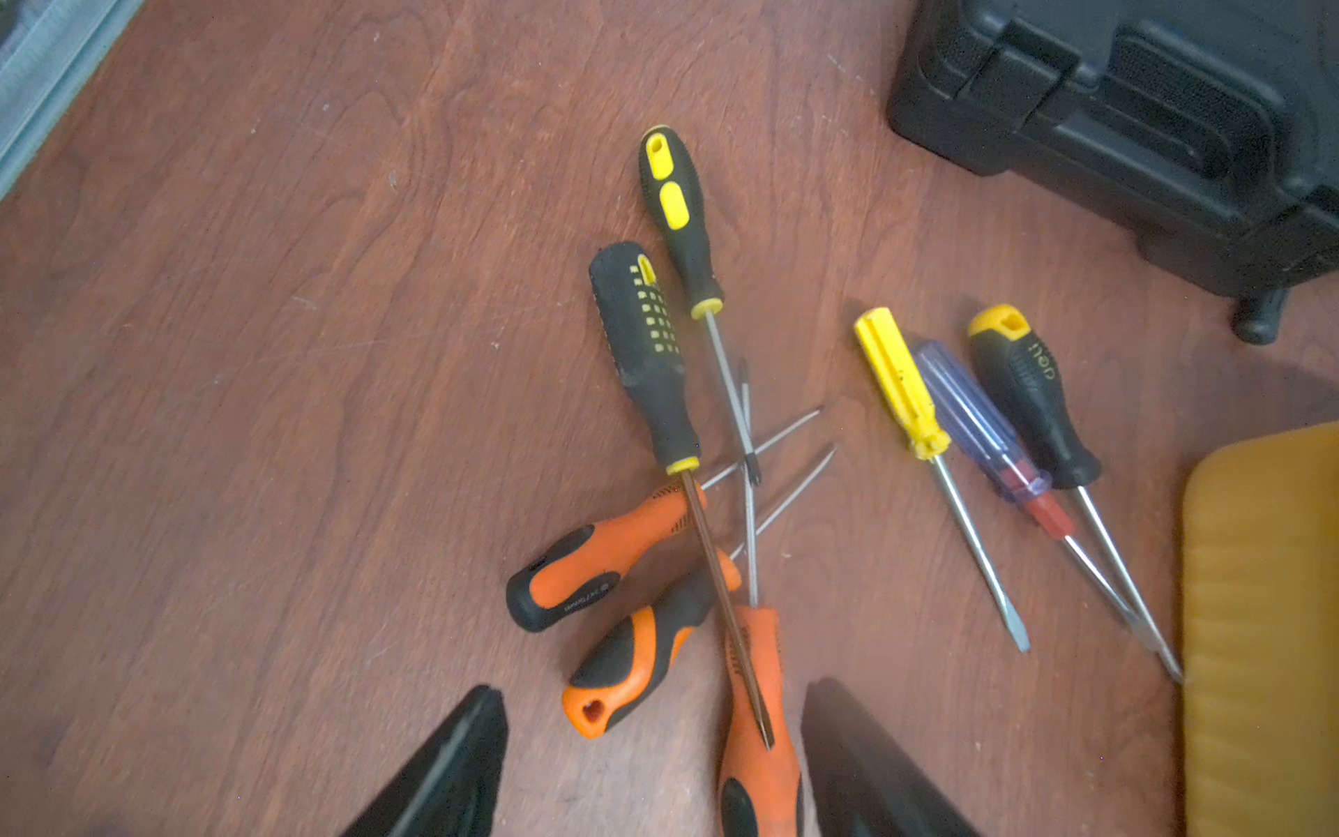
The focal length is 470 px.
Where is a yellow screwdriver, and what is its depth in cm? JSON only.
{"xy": [876, 326], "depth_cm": 21.3}
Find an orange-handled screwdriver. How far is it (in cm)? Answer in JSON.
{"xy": [593, 556], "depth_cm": 17.2}
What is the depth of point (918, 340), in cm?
23.5
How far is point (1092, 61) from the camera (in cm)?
19.8
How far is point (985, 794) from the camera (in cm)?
20.0
